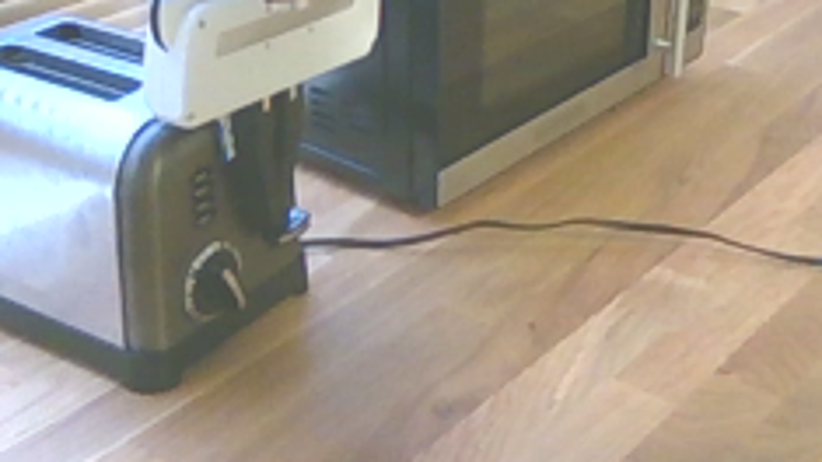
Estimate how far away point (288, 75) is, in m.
0.906
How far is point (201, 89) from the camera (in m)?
0.840
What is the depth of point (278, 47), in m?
0.890
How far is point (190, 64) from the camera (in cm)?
82.7
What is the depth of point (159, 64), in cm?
83.1
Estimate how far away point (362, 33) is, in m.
0.961
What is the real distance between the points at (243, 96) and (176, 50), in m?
0.066
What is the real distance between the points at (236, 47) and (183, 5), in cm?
4.8
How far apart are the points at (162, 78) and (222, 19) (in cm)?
5.0
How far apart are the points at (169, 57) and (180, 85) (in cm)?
1.7
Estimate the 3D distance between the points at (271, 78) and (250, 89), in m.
0.020
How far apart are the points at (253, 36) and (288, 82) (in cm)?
4.9
